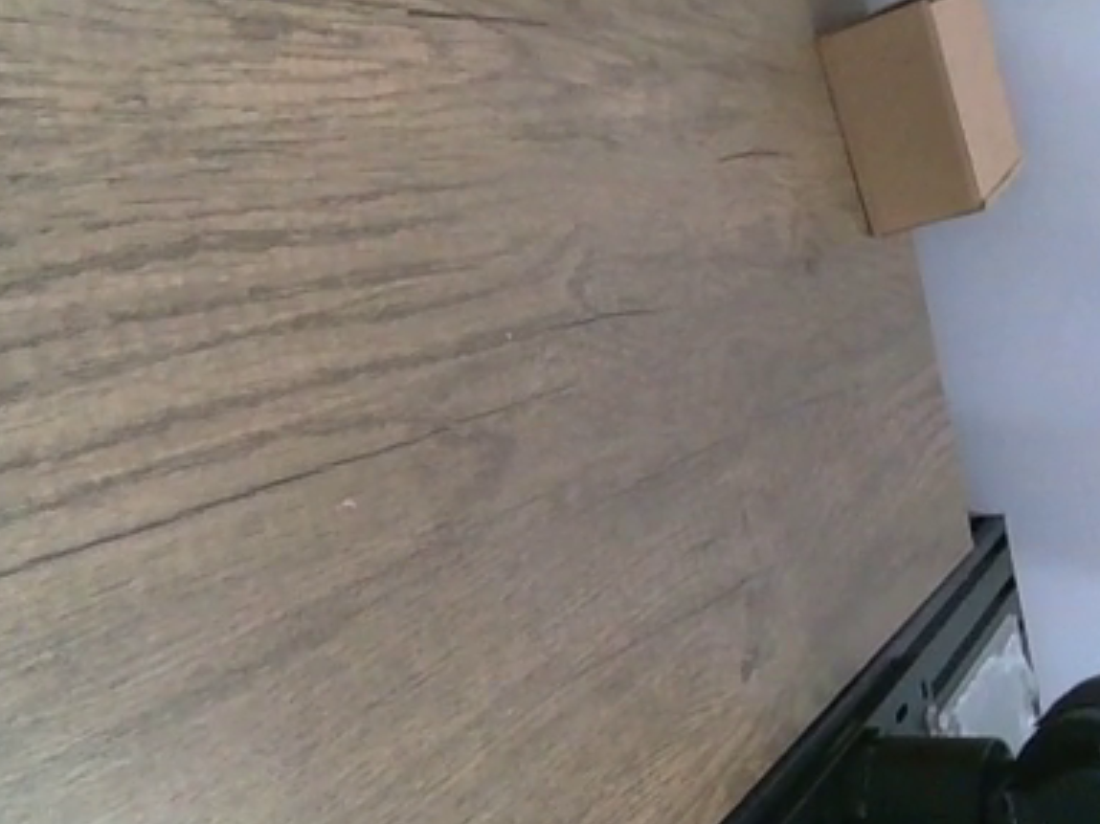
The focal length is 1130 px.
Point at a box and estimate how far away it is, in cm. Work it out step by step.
Location: (917, 78)
Opposite edges: (897, 7), (954, 218)
Size in the image = sqrt((954 - 897)^2 + (218 - 7)^2) = 219 px
True size: about 11.0 cm
Distance from the camera = focal length * true size / size in the image = 1130 * 11.0 / 219 = 56.8 cm
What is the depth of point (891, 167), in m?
0.599
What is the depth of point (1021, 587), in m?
0.769
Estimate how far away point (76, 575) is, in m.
0.236
